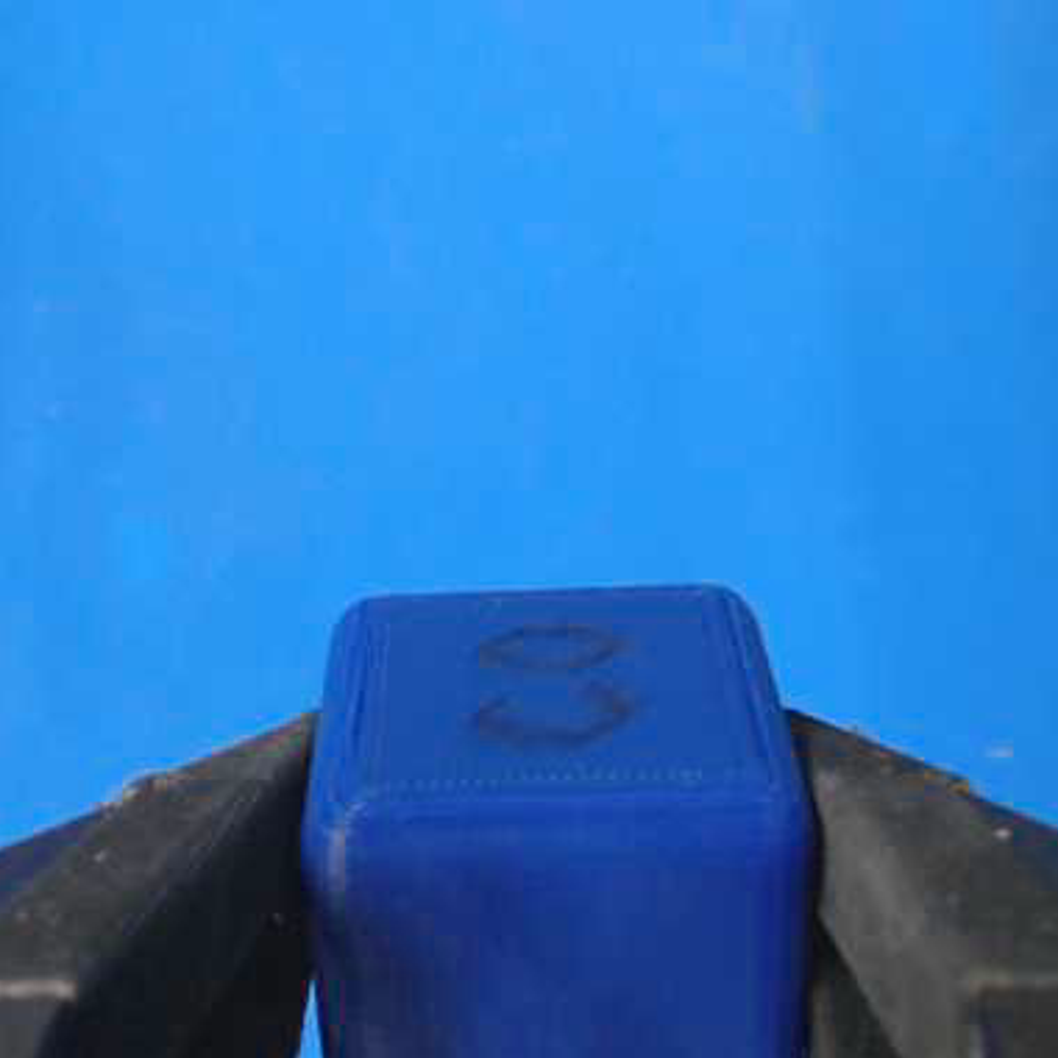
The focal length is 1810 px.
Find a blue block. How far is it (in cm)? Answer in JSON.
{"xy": [555, 892], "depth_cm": 12.2}
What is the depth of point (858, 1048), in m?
0.125
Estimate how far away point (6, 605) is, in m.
0.355
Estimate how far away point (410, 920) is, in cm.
12.4
